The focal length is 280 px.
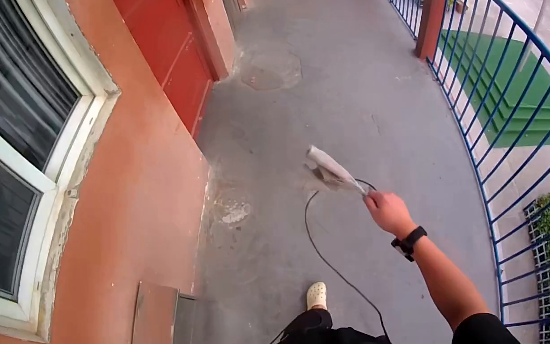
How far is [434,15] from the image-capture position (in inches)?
65.80

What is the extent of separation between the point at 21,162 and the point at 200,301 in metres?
0.99

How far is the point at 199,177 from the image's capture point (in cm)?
168.3

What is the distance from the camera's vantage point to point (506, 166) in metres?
5.05

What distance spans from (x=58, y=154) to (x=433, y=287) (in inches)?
44.35

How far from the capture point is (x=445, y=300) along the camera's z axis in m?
0.39

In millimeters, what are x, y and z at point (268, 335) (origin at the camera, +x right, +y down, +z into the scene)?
(-33, 900, 1318)

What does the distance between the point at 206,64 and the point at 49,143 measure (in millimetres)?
1534

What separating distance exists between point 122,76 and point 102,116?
0.630ft

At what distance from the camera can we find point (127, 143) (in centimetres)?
100.8

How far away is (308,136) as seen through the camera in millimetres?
1817

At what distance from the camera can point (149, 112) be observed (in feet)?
3.78

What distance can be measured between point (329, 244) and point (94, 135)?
4.211 feet

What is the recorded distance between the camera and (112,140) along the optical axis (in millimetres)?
914

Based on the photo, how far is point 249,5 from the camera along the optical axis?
2.75 m

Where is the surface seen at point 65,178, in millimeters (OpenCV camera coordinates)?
(-715, 31, 738)

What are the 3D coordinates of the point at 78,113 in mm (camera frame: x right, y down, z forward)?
(-736, -208, 819)
